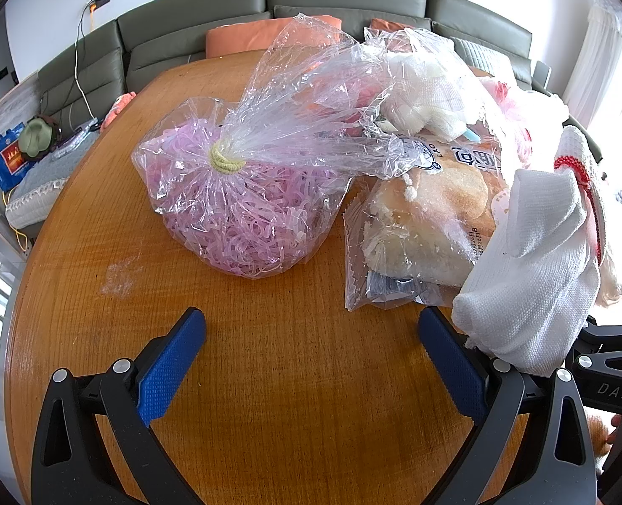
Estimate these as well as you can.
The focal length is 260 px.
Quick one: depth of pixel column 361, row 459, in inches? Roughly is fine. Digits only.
3
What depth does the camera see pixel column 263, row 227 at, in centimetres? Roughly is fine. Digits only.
11
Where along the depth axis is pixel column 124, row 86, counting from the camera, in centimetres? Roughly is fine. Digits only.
83
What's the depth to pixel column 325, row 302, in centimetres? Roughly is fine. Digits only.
12
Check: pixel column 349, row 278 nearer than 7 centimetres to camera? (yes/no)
No.
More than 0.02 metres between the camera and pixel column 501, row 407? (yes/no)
Yes.
